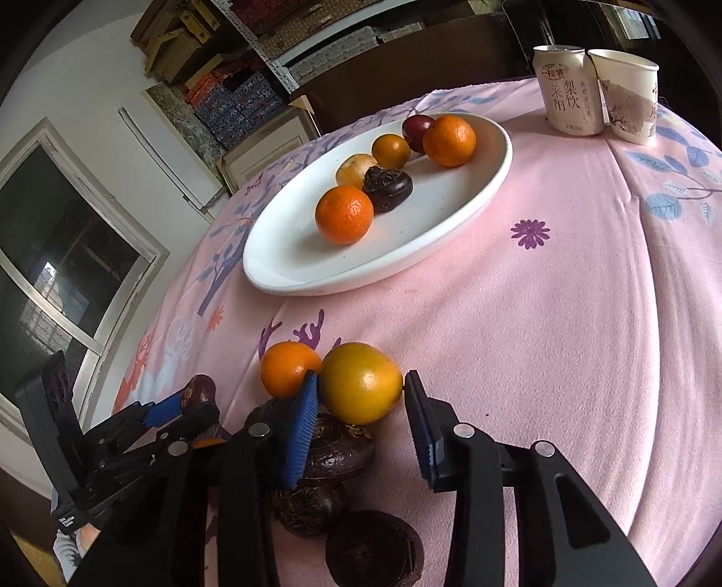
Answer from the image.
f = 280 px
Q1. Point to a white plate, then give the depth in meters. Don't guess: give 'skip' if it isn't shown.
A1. [455, 216], 0.13 m

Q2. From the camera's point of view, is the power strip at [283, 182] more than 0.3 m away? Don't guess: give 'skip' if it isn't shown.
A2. skip

